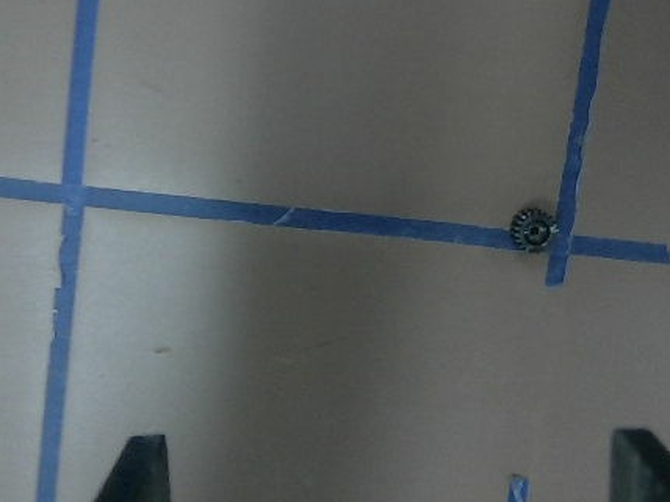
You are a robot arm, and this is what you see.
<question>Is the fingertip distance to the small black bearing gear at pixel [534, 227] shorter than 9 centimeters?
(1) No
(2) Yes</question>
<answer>(1)</answer>
